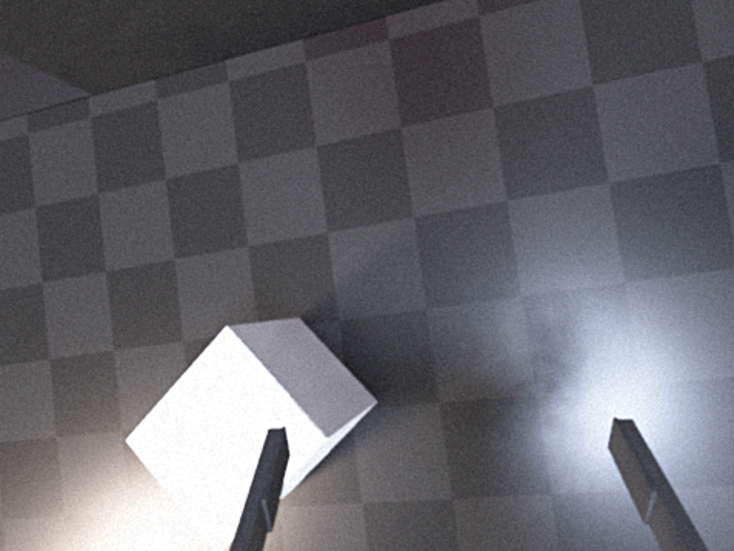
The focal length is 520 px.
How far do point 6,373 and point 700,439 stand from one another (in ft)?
1.280

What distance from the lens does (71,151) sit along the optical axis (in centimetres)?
32.8

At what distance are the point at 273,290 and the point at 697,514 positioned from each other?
23.0 centimetres

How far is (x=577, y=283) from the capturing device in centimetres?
23.9

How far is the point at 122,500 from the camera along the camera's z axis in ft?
1.019

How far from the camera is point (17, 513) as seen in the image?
1.091ft

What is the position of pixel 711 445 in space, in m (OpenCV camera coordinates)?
(0.153, 0.075, 0.221)

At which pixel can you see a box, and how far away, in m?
(236, 416), 0.211 m

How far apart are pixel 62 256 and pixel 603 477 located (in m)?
0.327

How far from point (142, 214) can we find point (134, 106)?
0.064m

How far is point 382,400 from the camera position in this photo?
26.6cm

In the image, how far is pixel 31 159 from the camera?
337 mm

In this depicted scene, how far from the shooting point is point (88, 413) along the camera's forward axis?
31.9 cm

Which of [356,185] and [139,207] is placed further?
[139,207]

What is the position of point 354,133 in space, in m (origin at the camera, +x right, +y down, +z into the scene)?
(-0.006, -0.075, 0.274)

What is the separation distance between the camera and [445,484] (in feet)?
0.837

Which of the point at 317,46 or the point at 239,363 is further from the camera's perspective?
the point at 317,46

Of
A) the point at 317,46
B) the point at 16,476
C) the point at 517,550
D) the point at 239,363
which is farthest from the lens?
the point at 16,476
